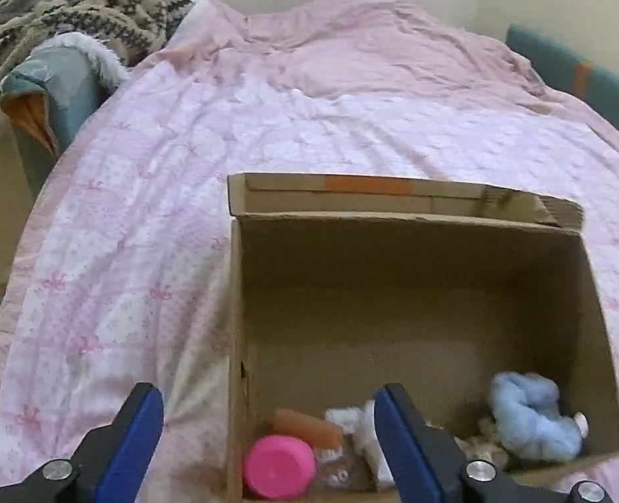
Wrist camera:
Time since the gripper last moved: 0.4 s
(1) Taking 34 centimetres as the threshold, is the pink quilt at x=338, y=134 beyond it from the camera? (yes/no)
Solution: Yes.
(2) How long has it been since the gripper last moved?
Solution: 0.4 seconds
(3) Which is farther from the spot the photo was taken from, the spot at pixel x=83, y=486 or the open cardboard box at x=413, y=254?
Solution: open cardboard box at x=413, y=254
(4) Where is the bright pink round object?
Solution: It is inside the box, next to an orange-brown cylindrical object.
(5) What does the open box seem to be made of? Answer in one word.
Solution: Cardboard
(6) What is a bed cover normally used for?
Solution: It is normally used to cover a bed and keep a sleeper warm.
